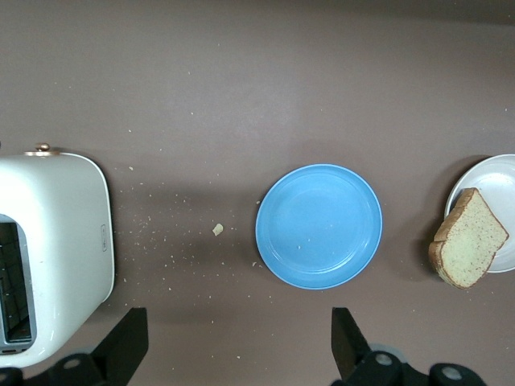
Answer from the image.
Is the claim 'the toaster is not on the right side of the photo' correct?
Yes.
If a perception system reported the toaster's side relative to the gripper in the camera view with left and right swapped by a bug, which side would it report, right or left?
Right.
